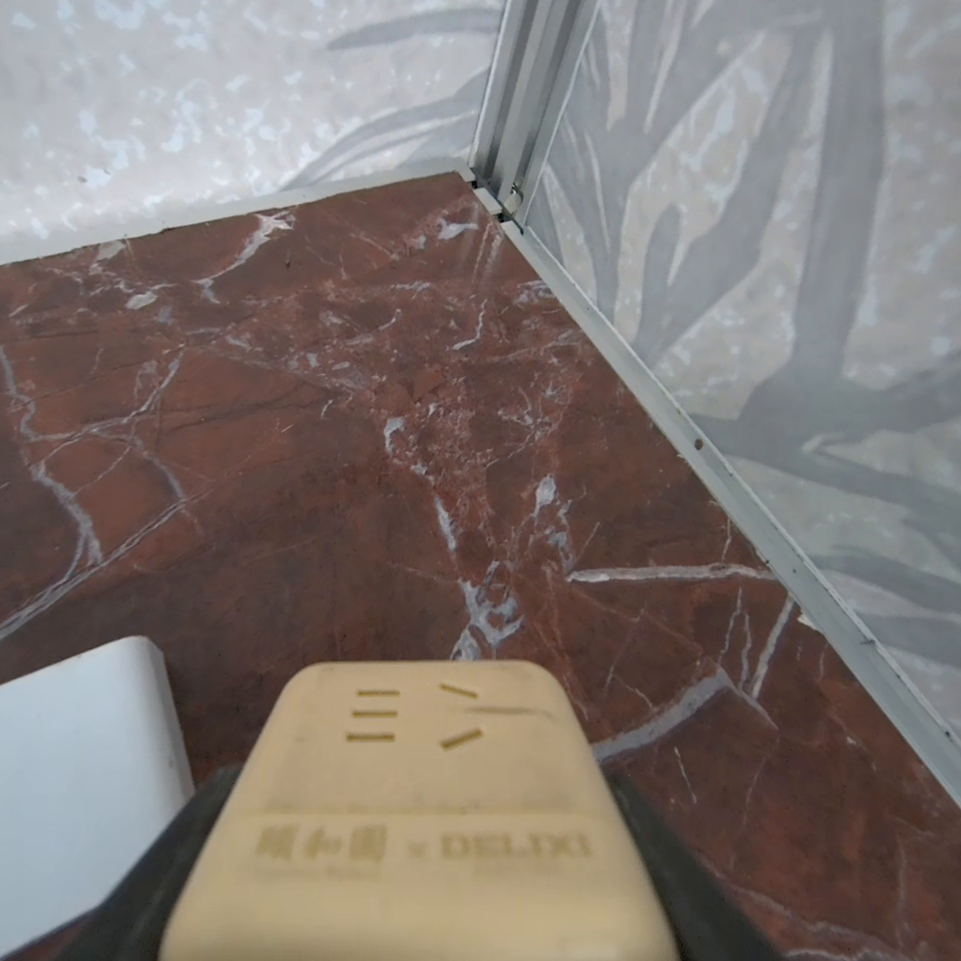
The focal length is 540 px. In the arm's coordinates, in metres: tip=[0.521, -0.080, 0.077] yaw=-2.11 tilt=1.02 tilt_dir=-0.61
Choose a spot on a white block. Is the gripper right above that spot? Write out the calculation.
White block: pixel (38, 790)
Spot straight below the gripper: (392, 811)
Gap right in the picture ≈ -0.080 m
Gap up in the picture ≈ 0.002 m
Picture right, in the arm's axes = (cos(yaw), sin(yaw)) = (cos(-2.11), sin(-2.11)) = (-0.513, -0.858)
Picture up, in the arm's axes = (-sin(yaw), cos(yaw)) = (0.858, -0.513)
Move = gap right × picture right + gap up × picture up = -0.080 × (-0.513, -0.858) + 0.002 × (0.858, -0.513) = (0.043, 0.068) m
Goal = tip + move = (0.521, -0.080) + (0.043, 0.068) = (0.564, -0.012) m
Distance to move = √(0.043² + 0.068²) = 0.080 m
Lined up (within 0.02 m)? 0.080 ≥ 0.02, so no
